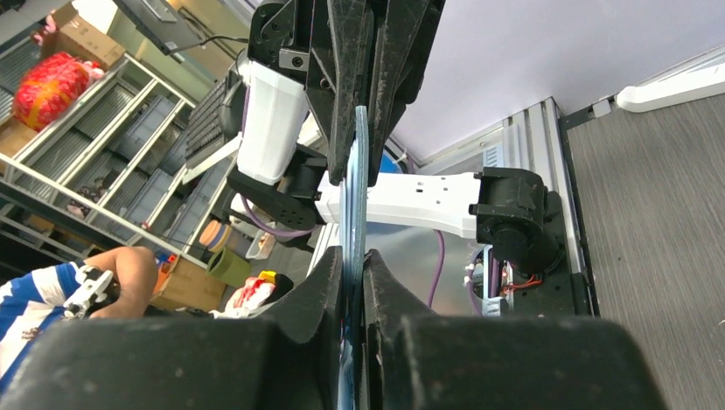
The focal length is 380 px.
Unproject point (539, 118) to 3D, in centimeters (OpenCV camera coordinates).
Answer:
(29.9, -14.6, 64.0)

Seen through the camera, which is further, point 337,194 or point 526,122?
point 526,122

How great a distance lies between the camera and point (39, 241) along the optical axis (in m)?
3.440

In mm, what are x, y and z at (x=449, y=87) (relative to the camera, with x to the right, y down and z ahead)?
(156, -208, 676)

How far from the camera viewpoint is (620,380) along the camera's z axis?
3.1cm

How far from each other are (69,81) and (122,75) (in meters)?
0.627

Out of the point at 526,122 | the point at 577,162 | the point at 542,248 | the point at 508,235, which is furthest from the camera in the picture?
the point at 526,122

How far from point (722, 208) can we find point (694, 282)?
0.086 meters

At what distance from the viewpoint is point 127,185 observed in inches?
135.02

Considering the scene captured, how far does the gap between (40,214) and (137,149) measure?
94.6cm

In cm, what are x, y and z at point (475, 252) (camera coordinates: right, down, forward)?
(16.8, 7.1, 56.5)

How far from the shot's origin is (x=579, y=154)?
21.17 inches

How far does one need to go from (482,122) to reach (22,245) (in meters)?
4.236

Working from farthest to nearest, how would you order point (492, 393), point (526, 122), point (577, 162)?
point (526, 122) > point (577, 162) > point (492, 393)

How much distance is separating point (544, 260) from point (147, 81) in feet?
14.362

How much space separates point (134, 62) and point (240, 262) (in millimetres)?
2294

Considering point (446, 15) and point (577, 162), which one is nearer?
point (577, 162)

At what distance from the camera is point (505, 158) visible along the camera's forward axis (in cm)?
63.4

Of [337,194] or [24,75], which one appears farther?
[24,75]

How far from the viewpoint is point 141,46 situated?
377.1 centimetres

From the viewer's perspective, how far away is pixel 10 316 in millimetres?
820

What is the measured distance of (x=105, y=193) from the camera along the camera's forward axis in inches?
127.04

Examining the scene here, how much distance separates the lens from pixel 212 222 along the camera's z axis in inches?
138.42
